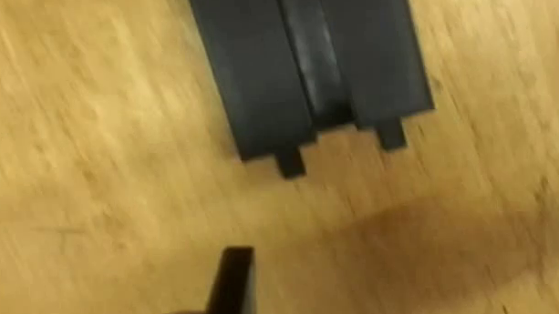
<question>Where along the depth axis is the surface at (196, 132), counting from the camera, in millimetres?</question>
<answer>229</answer>
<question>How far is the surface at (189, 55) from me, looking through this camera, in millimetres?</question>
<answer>223</answer>
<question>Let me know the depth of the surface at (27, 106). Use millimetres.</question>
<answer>230</answer>
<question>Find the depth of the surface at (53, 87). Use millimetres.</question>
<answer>228</answer>
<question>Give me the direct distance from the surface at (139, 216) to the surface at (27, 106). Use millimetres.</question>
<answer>53</answer>
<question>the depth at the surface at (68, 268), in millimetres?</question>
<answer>244</answer>
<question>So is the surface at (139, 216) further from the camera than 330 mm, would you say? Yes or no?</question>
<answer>No.</answer>
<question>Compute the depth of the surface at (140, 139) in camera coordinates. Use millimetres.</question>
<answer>231</answer>
